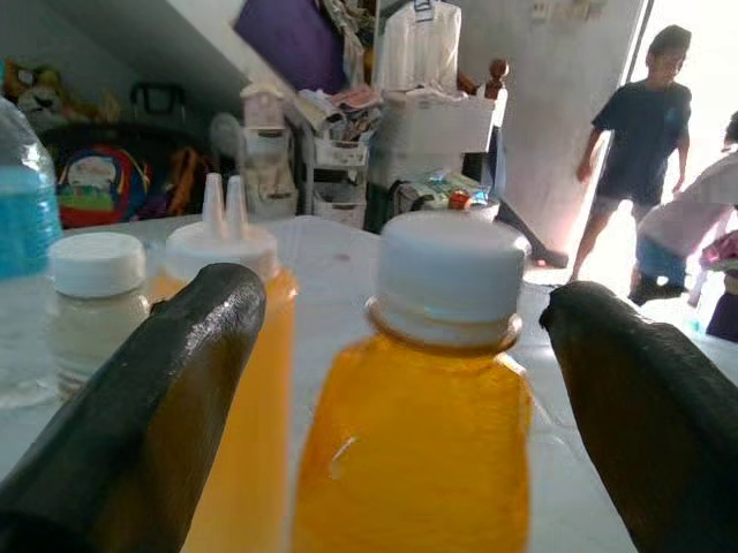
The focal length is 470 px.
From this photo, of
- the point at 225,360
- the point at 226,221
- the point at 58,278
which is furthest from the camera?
the point at 58,278

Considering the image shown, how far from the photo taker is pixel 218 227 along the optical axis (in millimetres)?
154

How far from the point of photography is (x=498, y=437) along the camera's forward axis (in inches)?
3.41

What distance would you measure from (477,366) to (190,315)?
52 mm

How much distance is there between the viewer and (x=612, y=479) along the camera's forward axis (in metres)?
0.081

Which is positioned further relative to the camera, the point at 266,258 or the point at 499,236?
the point at 266,258

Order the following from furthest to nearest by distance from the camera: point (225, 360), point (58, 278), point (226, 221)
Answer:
point (58, 278), point (226, 221), point (225, 360)

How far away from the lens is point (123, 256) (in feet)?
0.688

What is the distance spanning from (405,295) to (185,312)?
0.038 m

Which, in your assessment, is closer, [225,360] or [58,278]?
[225,360]

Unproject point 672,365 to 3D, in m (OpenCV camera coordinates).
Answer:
(0.043, 0.013, 0.066)

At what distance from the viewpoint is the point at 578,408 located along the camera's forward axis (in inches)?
3.56

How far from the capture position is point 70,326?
205mm

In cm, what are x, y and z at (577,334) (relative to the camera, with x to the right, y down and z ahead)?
(3.9, 1.2, 8.8)

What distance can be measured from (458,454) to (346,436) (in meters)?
0.022

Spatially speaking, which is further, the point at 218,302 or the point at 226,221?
the point at 226,221

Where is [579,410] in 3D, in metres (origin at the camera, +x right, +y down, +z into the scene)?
(0.041, 0.027, 0.090)

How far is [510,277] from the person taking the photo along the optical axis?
0.269 feet

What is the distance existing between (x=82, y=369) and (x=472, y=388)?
0.195 metres

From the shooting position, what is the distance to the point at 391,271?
87 millimetres

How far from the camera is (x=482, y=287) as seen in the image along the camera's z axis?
8.1 centimetres

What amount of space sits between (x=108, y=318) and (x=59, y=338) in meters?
0.024
